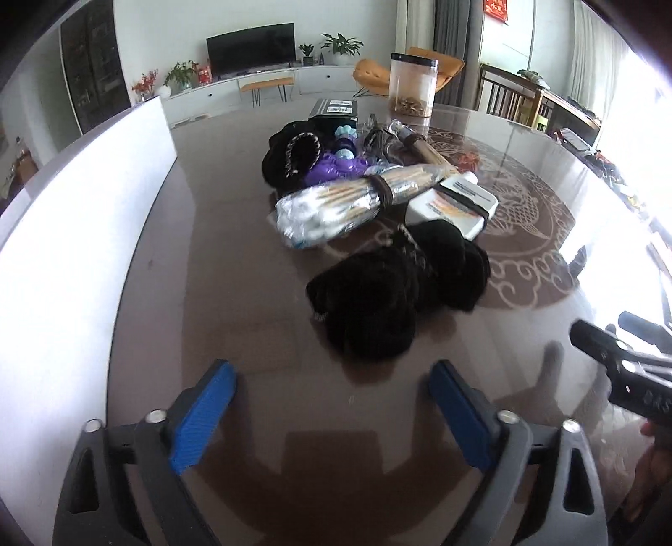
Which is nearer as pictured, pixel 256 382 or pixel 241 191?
pixel 256 382

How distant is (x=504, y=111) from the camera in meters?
1.492

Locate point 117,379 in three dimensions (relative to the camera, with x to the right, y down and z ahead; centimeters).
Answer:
(-13.2, 5.4, 11.5)

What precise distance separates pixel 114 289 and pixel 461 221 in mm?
254

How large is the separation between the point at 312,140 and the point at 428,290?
133 millimetres

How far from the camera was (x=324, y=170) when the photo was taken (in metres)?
0.192

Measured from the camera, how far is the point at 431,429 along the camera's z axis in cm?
10.4

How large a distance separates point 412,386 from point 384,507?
0.203 ft

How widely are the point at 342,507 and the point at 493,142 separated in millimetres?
512

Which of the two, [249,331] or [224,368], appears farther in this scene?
[249,331]

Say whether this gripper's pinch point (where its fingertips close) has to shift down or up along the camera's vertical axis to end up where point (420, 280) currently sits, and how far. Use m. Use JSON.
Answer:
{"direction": "up", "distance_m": 0.040}

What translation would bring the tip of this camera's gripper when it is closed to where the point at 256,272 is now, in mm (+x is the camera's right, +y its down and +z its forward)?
(-45, -47, 29)

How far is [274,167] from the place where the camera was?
0.176 meters

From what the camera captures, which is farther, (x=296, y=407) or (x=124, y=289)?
(x=124, y=289)

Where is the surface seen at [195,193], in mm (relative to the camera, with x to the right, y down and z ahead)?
(-133, -98, 221)

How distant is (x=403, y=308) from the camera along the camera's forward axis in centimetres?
10.8

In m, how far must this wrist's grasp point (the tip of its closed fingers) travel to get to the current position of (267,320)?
0.040

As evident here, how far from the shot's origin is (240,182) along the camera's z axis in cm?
22.7

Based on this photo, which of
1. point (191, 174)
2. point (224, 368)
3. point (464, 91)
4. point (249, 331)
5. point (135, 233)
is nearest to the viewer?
point (224, 368)

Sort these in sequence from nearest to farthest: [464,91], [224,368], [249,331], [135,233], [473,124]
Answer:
[224,368] → [249,331] → [135,233] → [473,124] → [464,91]

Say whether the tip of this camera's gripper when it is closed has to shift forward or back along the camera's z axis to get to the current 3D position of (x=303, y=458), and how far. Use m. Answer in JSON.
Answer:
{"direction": "back", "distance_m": 0.032}

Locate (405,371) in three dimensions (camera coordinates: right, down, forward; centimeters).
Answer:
(3.8, 4.0, 12.2)

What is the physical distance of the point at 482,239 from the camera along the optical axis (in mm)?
178

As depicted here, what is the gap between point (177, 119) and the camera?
1.986m

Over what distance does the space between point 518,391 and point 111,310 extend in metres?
0.262

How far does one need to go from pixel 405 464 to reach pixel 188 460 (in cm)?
9.0

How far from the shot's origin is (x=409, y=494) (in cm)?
8.6
